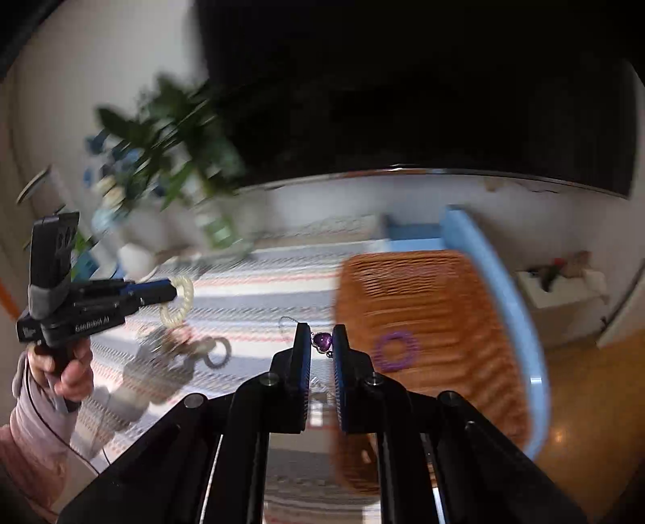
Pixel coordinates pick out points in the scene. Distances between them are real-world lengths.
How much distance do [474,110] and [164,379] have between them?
622 mm

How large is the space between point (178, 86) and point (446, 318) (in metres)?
0.523

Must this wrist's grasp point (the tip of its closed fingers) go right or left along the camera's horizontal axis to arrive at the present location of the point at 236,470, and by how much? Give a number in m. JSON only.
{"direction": "left", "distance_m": 0.021}

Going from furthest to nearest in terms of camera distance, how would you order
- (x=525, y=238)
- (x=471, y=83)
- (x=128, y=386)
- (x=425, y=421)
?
1. (x=525, y=238)
2. (x=128, y=386)
3. (x=471, y=83)
4. (x=425, y=421)

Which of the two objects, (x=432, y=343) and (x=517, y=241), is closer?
(x=432, y=343)

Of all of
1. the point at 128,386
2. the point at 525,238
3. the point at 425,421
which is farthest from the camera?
the point at 525,238

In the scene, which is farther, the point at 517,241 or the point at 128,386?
the point at 517,241

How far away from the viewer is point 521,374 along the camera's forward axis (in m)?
0.174

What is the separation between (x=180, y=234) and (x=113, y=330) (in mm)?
309

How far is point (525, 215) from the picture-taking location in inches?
16.99

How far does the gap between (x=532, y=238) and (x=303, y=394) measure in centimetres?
68.5

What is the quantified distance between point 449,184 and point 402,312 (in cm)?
29.0

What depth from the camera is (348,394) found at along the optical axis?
0.074 meters

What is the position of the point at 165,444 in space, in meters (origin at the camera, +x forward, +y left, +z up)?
(0.046, 0.045, -0.050)

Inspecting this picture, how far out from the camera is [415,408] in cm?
6.5

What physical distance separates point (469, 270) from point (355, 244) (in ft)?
0.770

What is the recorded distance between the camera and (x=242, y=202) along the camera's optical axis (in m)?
0.512

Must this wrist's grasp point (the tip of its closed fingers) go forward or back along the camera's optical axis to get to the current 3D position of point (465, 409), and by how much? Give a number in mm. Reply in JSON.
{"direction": "back", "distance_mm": 72}

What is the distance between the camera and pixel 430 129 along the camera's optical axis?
0.940 ft

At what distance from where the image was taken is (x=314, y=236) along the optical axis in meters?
0.528

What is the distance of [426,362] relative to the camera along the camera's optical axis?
0.857 ft

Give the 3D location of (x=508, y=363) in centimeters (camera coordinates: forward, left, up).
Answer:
(19.1, -19.5, -10.0)

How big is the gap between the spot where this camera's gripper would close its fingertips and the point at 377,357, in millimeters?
168

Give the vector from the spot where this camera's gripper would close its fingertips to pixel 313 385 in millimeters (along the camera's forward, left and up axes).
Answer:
(153, 11, -108)

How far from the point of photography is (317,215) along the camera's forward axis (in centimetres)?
52.0

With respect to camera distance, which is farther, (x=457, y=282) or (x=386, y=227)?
(x=386, y=227)

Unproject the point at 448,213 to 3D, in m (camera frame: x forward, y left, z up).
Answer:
(0.407, -0.231, 0.100)
